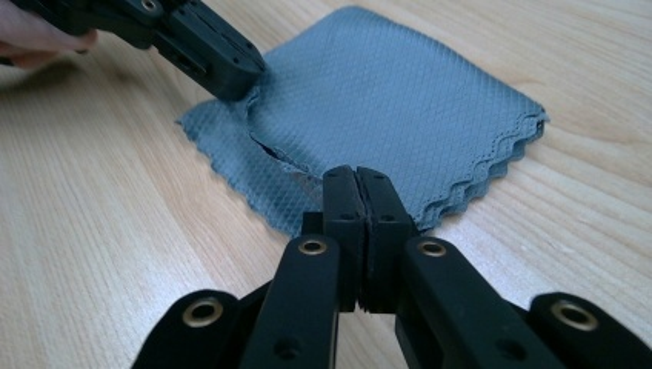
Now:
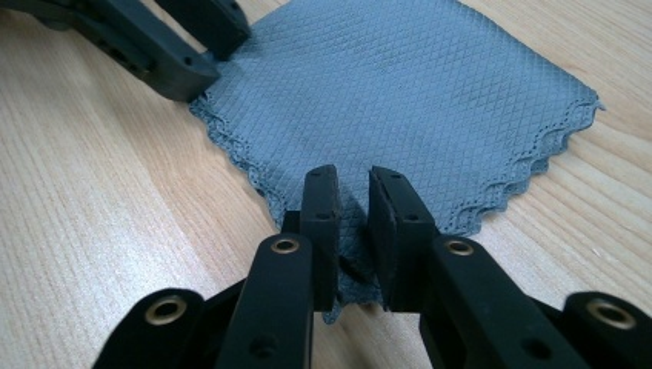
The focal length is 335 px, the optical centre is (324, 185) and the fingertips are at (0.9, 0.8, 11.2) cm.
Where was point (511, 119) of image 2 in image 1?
[471, 128]
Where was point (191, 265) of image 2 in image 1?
[199, 274]
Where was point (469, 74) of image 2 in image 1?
[435, 93]
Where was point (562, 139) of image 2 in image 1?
[513, 145]
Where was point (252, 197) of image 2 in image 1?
[249, 216]
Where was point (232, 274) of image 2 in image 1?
[232, 280]
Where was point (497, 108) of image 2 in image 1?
[459, 119]
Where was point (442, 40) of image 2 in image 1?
[411, 66]
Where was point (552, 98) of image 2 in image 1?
[505, 111]
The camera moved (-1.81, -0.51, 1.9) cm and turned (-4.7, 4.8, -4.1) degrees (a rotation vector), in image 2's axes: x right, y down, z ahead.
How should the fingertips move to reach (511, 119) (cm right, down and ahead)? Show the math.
Same point in image 1: (471, 128)
Lens distortion: small
Corrected for the turn = (471, 128) rotated by (4.7, -4.8, 4.1) degrees = (445, 111)
Parallax in x = 445 - 511 = -66 px
Pixels from centre = 445 - 324 = 121 px
Depth = (focal length · move right - pixels from centre · move ahead) / parallax = (335 · (-1.81) - 121 · 1.9) / (-66) = (-606.35 - 229.9) / (-66) = -836.25 / (-66) = 12.7 cm
Right of the camera = (x - centre x) · depth / focal length = (511 - 324) · 12.7 / 335 = 7.1 cm
Down from the camera = (y - centre y) · depth / focal length = (119 - 185) · 12.7 / 335 = -2.5 cm
Offset = (right, down, depth) - fingertips = (7.1, -2.5, 12.7) - (0.9, 0.8, 11.2) = (6.2, -3.3, 1.5) cm
Between the fingers? no
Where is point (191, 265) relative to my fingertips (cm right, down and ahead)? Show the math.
Same point in image 1: (199, 274)
Lens distortion: small
Corrected for the turn = (199, 274) rotated by (4.7, -4.8, 4.1) degrees = (163, 238)
Parallax in x = 163 - 191 = -28 px
Pixels from centre = 163 - 324 = -161 px
Depth = (focal length · move right - pixels from centre · move ahead) / parallax = (335 · (-1.81) - (-161) · 1.9) / (-28) = (-606.35 - (-305.9)) / (-28) = -300.45 / (-28) = 10.7 cm
Right of the camera = (x - centre x) · depth / focal length = (191 - 324) · 10.7 / 335 = -4.2 cm
Down from the camera = (y - centre y) · depth / focal length = (265 - 185) · 10.7 / 335 = 2.6 cm
Offset = (right, down, depth) - fingertips = (-4.2, 2.6, 10.7) - (0.9, 0.8, 11.2) = (-5.1, 1.8, -0.5) cm
Between the fingers? no
